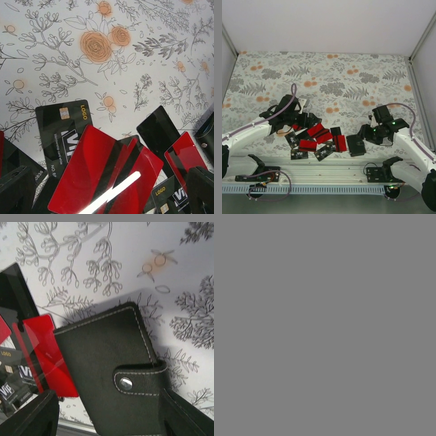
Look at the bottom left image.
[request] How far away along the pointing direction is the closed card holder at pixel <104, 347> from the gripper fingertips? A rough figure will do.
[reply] Roughly 5 cm ahead of the tips.
